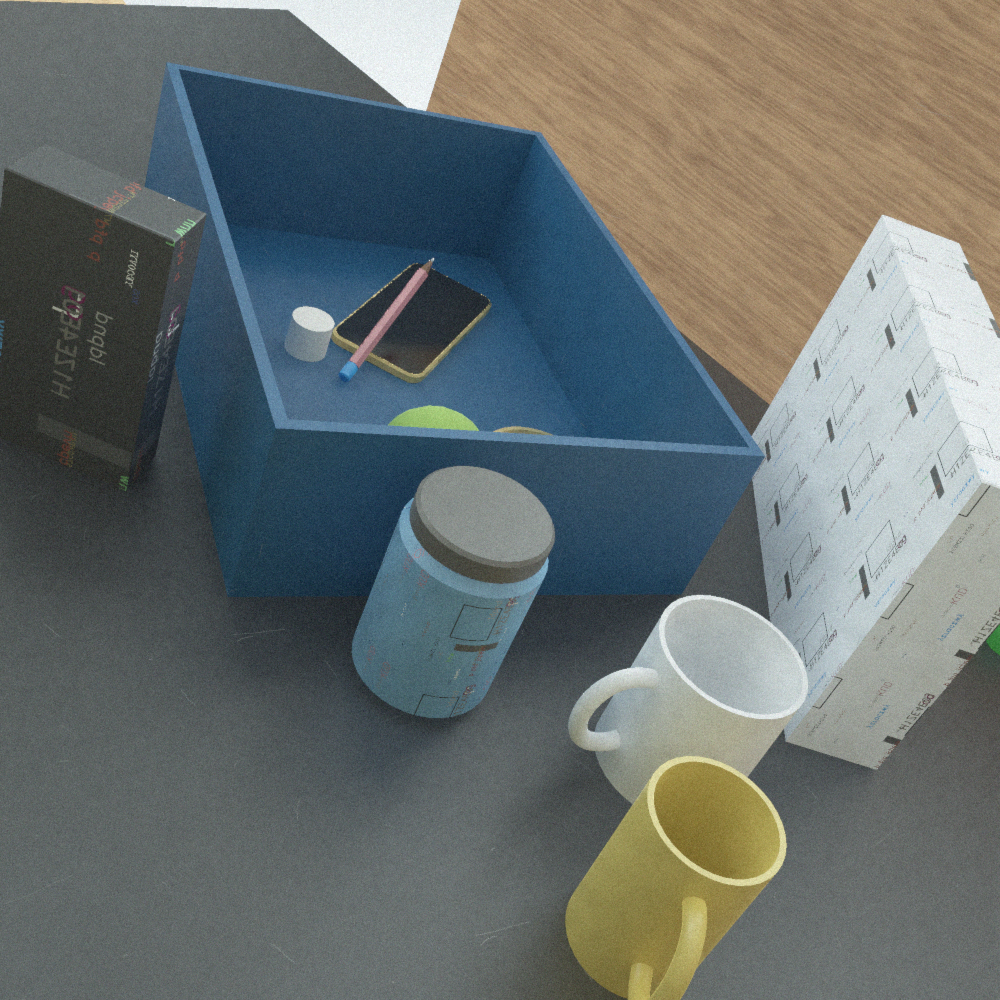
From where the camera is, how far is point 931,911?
2.202ft

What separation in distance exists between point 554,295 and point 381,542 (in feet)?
1.141

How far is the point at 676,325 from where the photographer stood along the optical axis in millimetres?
1419

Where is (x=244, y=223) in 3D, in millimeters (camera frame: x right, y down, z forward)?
(-200, -216, 963)

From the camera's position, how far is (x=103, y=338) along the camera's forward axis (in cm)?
64.8

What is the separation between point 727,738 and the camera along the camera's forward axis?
2.014ft

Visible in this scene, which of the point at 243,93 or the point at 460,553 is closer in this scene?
the point at 460,553

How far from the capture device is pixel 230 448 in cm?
67.5

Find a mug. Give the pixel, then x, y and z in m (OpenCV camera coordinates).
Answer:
(666,888), at (0.071, 0.165, 0.522)

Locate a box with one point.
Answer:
(885, 494)

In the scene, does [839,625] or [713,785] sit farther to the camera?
[839,625]

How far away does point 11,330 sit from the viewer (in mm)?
659

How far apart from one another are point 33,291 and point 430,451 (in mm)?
223

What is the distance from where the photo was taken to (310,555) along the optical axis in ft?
2.196

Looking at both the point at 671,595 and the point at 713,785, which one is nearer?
the point at 713,785

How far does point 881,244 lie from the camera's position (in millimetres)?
838

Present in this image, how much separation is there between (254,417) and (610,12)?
0.931 metres

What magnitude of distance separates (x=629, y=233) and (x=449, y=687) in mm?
915

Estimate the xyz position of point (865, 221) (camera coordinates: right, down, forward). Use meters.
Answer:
(0.364, -0.278, 1.227)
